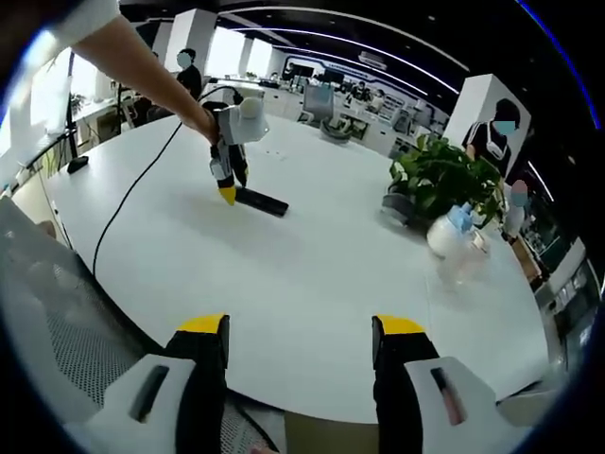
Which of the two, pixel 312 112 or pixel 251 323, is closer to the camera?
pixel 251 323

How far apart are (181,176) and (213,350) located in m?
0.476

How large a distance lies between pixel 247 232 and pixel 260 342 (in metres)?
0.197

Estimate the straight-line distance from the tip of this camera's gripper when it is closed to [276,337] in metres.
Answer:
0.139

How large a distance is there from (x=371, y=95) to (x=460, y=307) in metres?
5.187

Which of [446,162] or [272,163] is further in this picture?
[272,163]

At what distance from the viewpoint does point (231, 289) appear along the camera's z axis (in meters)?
0.262

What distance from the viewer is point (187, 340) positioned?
7.5cm

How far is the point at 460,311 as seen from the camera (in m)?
0.320

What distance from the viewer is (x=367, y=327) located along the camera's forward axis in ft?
0.872

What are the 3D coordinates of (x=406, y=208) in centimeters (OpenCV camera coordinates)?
(27.0, -4.9, 46.1)

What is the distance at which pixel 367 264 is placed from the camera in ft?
1.201

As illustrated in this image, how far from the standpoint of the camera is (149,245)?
267 mm

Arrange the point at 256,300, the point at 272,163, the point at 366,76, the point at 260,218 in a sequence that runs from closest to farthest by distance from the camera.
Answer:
the point at 256,300 < the point at 260,218 < the point at 272,163 < the point at 366,76

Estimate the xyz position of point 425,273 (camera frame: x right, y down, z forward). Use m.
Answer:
(0.288, 0.107, 0.385)

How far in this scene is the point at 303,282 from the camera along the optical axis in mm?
304

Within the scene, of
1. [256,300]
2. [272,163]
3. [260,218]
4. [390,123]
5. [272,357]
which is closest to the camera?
[272,357]

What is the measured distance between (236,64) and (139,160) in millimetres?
5274

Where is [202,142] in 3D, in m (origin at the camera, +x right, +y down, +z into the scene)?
(-0.347, -0.302, 0.599)

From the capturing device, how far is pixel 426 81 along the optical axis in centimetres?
333.5

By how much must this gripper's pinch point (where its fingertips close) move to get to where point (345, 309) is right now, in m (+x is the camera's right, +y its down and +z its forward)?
(0.057, 0.071, 0.155)

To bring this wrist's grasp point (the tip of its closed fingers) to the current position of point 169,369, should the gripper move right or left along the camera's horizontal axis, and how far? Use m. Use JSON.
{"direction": "left", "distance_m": 0.063}

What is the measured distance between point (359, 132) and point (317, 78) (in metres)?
3.188

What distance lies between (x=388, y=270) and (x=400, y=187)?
1.029ft

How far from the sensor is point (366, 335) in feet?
0.838

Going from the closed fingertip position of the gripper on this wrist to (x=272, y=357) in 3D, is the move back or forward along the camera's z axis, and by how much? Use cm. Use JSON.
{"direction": "forward", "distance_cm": 7.8}
